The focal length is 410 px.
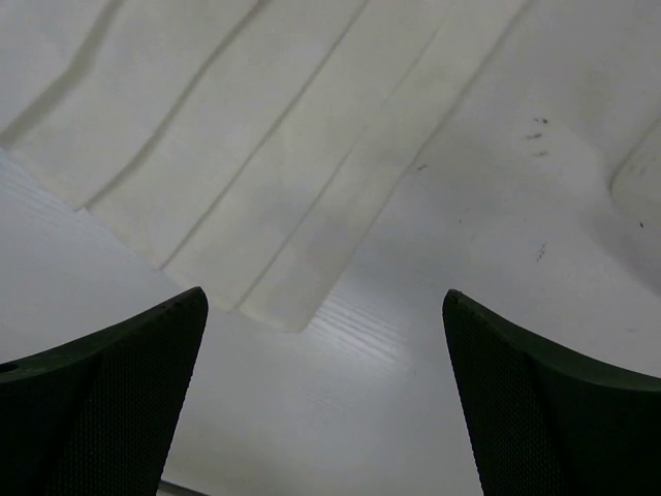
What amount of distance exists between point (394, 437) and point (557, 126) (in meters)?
0.285

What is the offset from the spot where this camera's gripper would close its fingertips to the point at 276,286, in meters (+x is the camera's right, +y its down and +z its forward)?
(-0.041, 0.011, 0.149)

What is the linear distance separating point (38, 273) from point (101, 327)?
0.184 ft

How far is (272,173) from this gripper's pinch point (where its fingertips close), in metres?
0.143

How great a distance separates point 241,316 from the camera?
305mm

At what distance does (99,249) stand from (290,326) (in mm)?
145

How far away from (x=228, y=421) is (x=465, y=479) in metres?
0.233

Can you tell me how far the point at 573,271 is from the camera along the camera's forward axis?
0.317 meters

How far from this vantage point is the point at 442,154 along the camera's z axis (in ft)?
0.906

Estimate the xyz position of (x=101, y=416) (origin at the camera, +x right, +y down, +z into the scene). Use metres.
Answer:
(-0.050, 0.036, 0.084)

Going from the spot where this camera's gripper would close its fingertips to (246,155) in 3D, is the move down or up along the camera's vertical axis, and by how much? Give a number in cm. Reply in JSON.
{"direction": "up", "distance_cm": 7.7}

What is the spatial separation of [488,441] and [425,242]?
203 millimetres

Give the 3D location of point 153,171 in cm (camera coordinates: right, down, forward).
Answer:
(-12.1, -4.8, 26.1)

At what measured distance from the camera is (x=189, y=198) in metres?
0.270

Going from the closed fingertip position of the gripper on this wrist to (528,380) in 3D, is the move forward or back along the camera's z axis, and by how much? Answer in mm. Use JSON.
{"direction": "back", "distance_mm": 68}

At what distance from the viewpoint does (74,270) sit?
0.920ft

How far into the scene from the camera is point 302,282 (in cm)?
29.9

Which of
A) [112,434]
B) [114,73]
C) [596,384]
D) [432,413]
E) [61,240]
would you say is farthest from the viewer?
[432,413]

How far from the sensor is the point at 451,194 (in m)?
0.287

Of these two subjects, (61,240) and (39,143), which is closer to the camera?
(39,143)

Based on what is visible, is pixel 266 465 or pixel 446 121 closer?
pixel 446 121

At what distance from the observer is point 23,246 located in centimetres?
27.2

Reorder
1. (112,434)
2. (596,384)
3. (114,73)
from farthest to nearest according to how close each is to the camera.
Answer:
(114,73) > (112,434) > (596,384)

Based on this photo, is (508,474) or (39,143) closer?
(508,474)

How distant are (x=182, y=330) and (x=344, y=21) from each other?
206 millimetres

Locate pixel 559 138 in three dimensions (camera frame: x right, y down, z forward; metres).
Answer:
(0.153, -0.074, 0.279)

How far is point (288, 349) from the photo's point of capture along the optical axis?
319 millimetres
